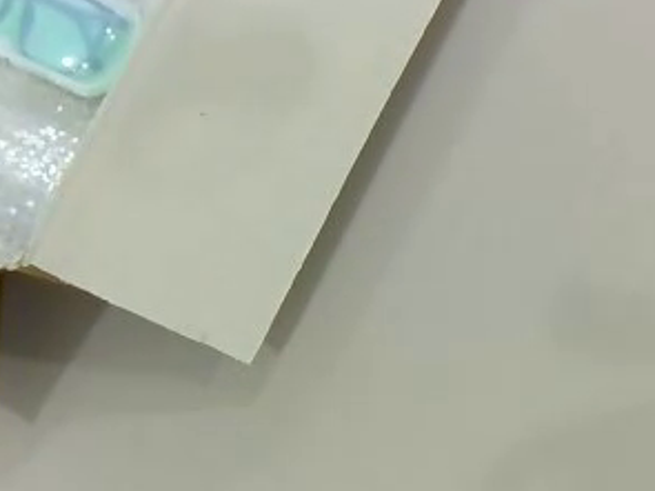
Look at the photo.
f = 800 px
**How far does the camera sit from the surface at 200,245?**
about 40.1 cm

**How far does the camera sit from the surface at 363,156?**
about 46.3 cm

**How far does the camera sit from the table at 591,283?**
about 44.5 cm

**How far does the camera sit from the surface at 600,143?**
about 45.7 cm

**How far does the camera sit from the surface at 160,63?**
about 38.3 cm

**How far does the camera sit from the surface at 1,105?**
about 47.3 cm

